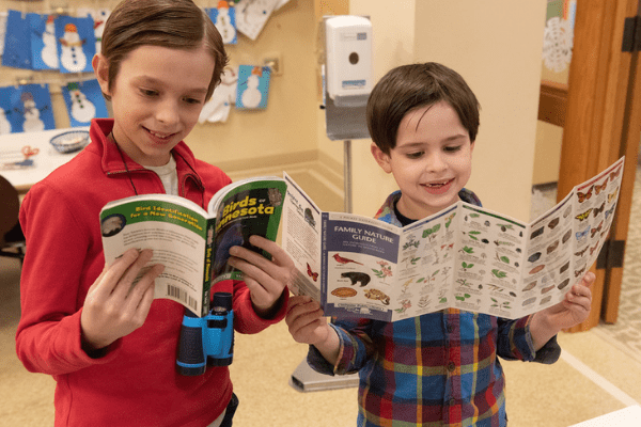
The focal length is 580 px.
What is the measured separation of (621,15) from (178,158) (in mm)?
1819

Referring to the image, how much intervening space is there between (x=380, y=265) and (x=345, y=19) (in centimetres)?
145

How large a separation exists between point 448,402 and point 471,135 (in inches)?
18.8

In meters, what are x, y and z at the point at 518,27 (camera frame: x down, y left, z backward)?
(-0.72, -0.76, -2.24)

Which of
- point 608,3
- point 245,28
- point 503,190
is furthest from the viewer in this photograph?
point 245,28

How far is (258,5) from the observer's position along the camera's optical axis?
356 centimetres

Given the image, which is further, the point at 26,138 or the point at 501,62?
the point at 26,138

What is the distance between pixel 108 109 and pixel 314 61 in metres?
1.32

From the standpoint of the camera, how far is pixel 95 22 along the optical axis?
10.8ft

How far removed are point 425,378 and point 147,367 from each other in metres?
0.48

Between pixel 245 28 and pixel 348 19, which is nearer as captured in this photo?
pixel 348 19

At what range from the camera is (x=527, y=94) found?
2330 millimetres

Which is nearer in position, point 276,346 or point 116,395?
point 116,395

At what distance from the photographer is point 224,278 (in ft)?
2.72

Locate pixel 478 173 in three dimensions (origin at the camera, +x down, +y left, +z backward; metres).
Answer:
(-0.16, -0.65, -2.39)

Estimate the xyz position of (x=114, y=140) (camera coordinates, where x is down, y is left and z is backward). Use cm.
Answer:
(-11, 32, -91)

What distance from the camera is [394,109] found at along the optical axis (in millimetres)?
1012

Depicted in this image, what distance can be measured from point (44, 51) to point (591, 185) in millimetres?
3150

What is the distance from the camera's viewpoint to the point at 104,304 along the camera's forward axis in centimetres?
72

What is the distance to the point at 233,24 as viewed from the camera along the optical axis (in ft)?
11.5

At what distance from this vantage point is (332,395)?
213cm

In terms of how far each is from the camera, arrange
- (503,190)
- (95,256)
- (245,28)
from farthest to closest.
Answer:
1. (245,28)
2. (503,190)
3. (95,256)

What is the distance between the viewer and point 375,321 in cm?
106
